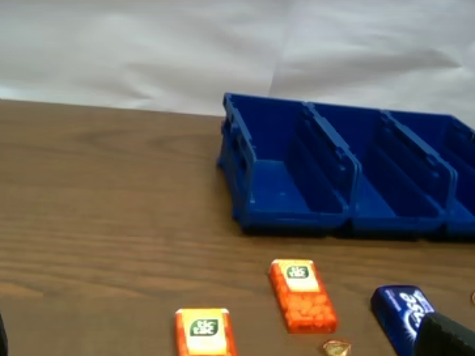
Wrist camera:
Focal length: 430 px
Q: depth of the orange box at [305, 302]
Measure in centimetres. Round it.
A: I'd say 33 centimetres.
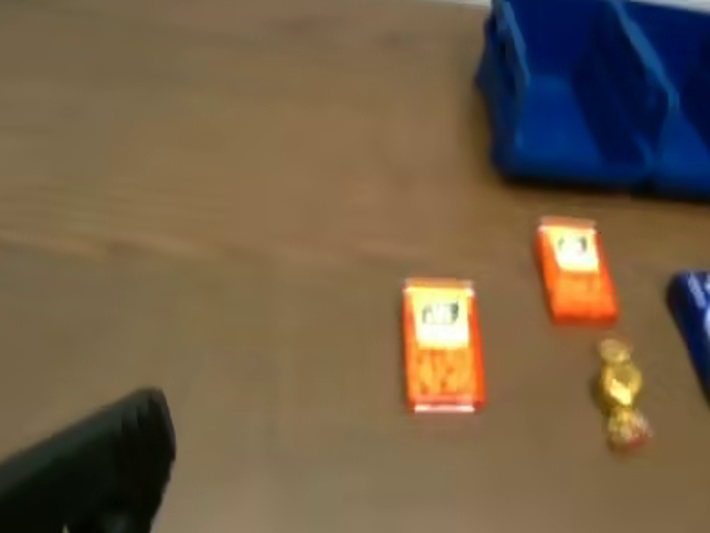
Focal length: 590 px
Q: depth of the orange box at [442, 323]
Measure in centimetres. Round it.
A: I'd say 38 centimetres.
